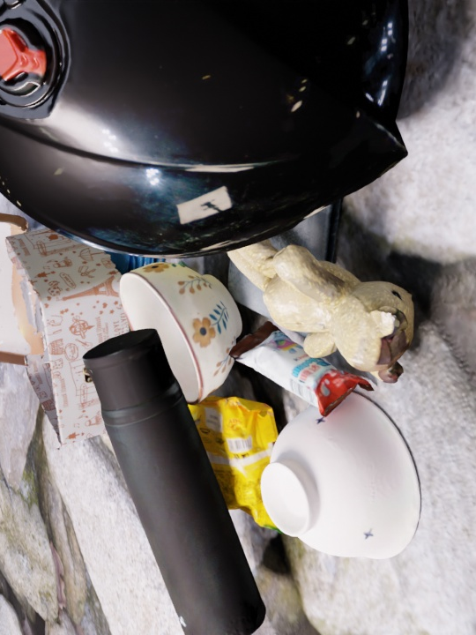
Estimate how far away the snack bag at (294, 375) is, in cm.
55.1
